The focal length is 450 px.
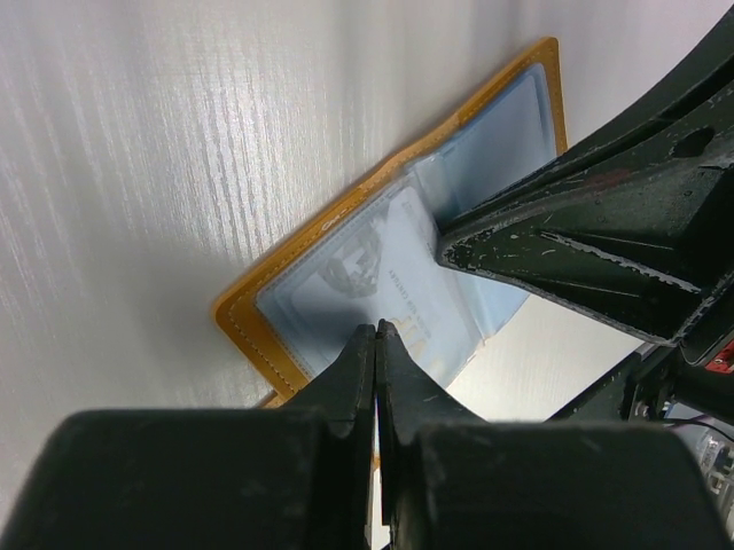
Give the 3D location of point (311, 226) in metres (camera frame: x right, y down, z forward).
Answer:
(-0.018, -0.014, 0.128)

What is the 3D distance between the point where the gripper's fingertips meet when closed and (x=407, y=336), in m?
0.020

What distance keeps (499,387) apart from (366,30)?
183 millimetres

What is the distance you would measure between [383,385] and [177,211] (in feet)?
0.208

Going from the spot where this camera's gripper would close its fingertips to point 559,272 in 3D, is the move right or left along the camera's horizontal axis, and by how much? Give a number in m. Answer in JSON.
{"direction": "right", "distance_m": 0.061}

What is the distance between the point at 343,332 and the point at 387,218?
3.9 centimetres

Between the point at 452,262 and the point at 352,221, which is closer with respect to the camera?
the point at 352,221

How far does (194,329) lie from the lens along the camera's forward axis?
0.387ft

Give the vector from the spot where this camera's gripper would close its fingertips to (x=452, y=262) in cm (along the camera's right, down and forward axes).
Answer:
(2.7, -2.4, 0.8)

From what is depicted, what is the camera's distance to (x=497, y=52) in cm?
15.7

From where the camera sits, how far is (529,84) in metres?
0.165

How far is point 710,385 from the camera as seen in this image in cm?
38.9

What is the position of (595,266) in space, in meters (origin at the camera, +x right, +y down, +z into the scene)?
(0.072, -0.003, 0.143)

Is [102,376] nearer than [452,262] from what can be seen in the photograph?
Yes

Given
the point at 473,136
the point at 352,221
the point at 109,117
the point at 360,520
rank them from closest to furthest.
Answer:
the point at 360,520 < the point at 109,117 < the point at 352,221 < the point at 473,136

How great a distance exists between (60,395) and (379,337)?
7.9 centimetres

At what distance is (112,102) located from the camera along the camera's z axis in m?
0.091

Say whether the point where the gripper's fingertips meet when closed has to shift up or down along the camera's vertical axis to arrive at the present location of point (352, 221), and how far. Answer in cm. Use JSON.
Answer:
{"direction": "up", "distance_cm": 3.5}

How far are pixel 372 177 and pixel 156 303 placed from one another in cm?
7.0

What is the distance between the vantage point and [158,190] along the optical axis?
10.2cm

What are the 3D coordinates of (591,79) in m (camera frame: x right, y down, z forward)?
(0.098, -0.088, 0.199)

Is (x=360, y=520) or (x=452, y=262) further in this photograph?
(x=452, y=262)

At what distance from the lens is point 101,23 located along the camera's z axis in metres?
0.086

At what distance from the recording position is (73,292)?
0.098 metres

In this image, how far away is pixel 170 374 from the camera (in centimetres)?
11.8

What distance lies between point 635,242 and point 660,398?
0.353 m

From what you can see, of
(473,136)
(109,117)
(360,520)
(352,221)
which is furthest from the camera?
(473,136)
